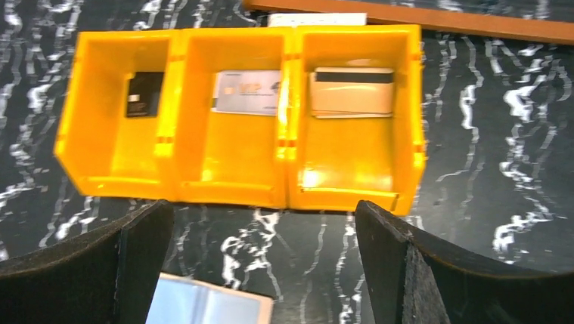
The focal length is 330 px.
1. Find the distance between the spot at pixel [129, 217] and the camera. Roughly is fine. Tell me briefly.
Close to 12 cm.
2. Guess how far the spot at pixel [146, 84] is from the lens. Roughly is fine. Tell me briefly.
42 cm, roughly.
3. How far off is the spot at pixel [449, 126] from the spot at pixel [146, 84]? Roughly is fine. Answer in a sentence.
My estimate is 37 cm.
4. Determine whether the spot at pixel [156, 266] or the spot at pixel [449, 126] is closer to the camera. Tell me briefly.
Closer: the spot at pixel [156, 266]
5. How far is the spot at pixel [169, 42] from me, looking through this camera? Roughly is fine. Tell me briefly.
Close to 35 cm.
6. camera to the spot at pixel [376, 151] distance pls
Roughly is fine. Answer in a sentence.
That's 37 cm.
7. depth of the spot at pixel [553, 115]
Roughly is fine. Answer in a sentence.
I'd estimate 36 cm.
